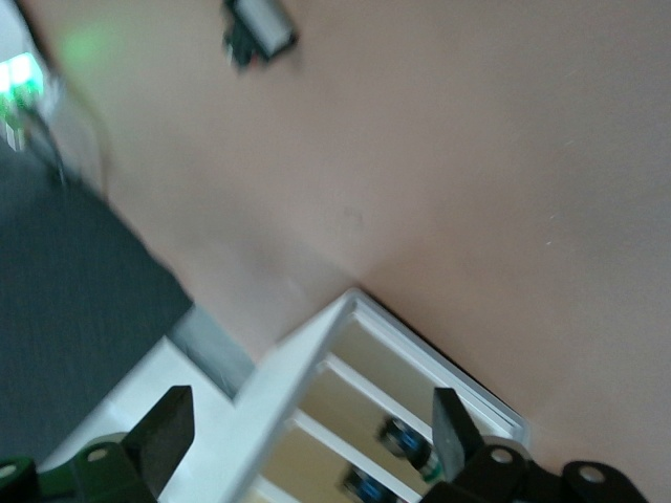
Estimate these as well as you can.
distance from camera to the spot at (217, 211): 0.526 meters.
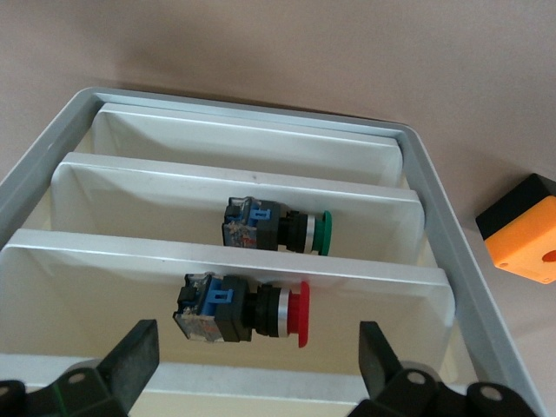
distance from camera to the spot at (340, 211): 0.252 meters.
